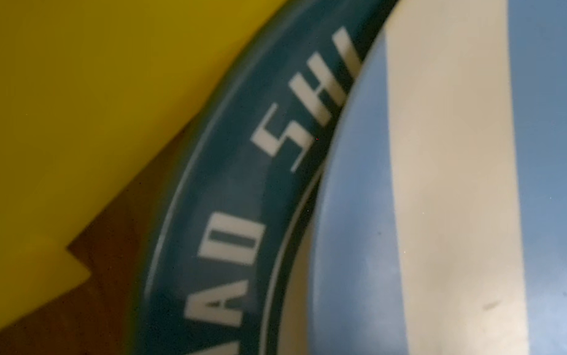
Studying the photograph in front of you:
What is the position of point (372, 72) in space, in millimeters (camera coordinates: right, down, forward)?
(20, -21, 90)

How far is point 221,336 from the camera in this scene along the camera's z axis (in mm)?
92

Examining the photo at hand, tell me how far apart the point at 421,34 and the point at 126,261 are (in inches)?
3.53

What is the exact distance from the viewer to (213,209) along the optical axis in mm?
90

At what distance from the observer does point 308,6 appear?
8.9 cm

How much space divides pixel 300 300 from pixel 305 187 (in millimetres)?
25

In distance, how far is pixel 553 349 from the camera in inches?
3.44

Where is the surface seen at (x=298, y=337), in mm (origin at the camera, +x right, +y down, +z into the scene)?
(4, 35, 97)

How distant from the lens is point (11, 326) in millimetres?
117

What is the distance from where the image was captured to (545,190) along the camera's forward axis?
0.282ft

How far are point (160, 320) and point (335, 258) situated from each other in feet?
0.119

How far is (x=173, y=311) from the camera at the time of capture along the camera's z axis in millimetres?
88

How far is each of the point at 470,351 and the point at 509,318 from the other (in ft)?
0.040

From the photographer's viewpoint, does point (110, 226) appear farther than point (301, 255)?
Yes

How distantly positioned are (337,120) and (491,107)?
3.6 centimetres

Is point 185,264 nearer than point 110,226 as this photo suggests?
Yes

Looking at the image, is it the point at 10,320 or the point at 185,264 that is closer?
the point at 185,264

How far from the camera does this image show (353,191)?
93 mm

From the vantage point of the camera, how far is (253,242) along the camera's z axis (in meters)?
0.094

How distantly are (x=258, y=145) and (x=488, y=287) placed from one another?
0.062 metres

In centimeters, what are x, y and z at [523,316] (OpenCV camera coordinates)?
(5.8, 3.2, 8.8)
